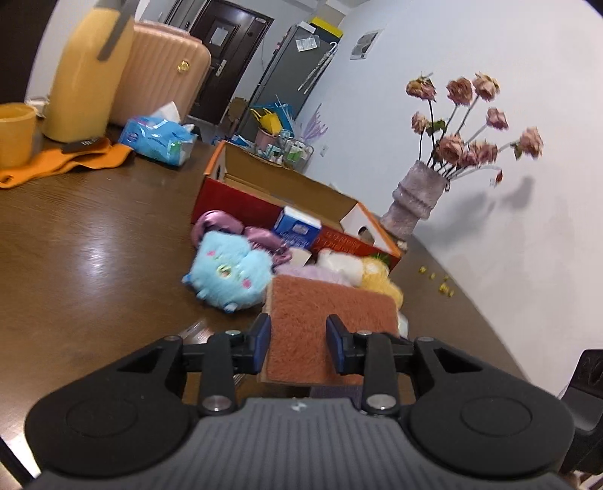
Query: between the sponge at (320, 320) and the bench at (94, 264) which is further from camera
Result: bench
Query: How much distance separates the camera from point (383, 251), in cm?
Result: 43.2
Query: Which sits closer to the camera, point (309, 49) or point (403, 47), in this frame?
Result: point (403, 47)
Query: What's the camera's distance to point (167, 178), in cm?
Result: 42.9
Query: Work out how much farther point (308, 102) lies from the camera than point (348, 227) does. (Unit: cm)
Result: 217.2
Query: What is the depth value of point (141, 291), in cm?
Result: 22.8
